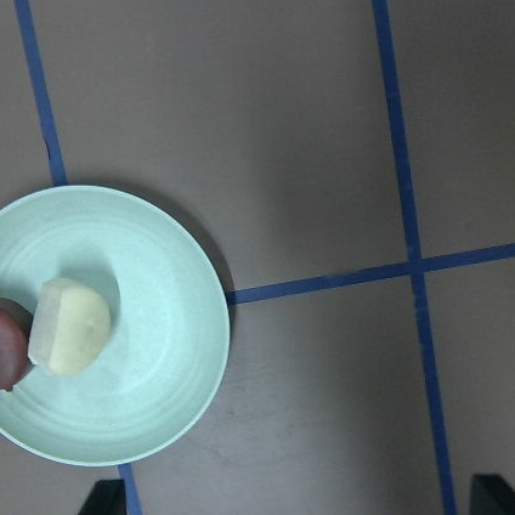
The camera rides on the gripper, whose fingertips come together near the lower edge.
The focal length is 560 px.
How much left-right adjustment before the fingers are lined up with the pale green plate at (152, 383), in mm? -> left 87 mm
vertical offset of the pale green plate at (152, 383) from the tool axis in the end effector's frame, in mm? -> down 42 mm
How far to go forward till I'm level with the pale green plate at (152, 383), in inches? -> 10.3 in
